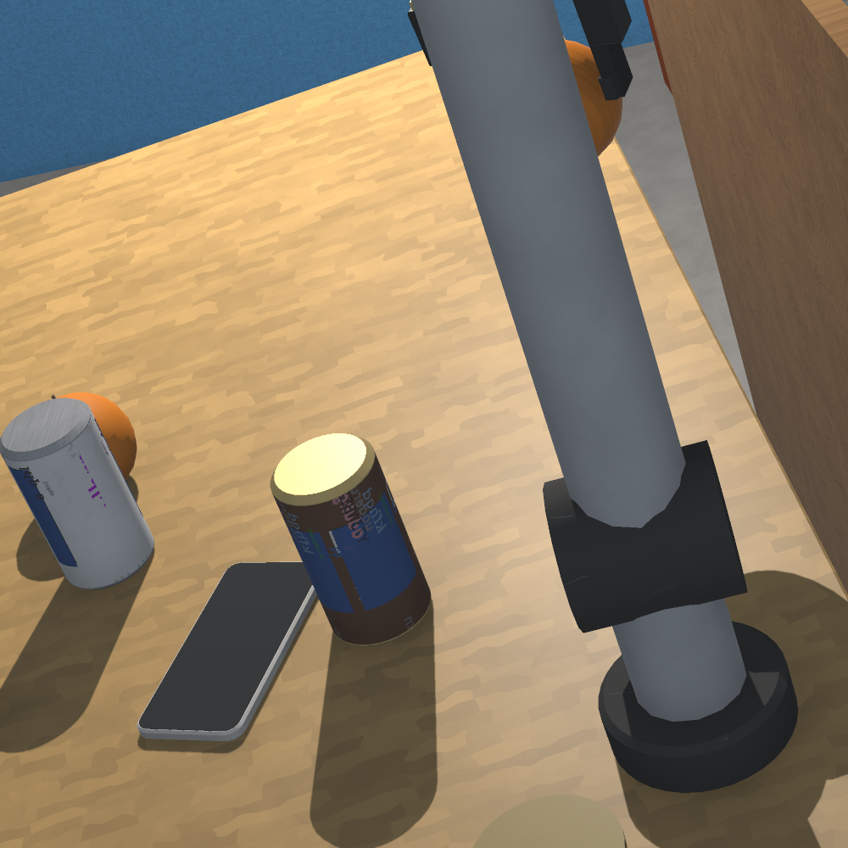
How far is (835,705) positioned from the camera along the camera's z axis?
1073 mm

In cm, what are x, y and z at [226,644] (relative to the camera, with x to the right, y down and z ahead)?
(-12.5, 14.0, 126.5)

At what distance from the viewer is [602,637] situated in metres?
1.175

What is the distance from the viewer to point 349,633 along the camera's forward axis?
1.226m

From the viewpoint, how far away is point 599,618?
0.999 metres

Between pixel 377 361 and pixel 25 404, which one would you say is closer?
pixel 377 361

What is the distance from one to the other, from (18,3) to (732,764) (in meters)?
3.331

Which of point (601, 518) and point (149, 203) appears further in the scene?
point (149, 203)

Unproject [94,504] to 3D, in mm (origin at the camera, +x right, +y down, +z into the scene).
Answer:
(-220, 54, 1332)

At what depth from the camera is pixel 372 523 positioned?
1.184 metres

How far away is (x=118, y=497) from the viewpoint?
4.416 ft

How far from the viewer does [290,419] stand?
4.830ft

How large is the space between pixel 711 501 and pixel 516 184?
0.629ft

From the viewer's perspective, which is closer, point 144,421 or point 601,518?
point 601,518

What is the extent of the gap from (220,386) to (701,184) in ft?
2.241

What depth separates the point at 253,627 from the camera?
4.166 feet

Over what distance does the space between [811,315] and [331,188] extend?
44.2 centimetres
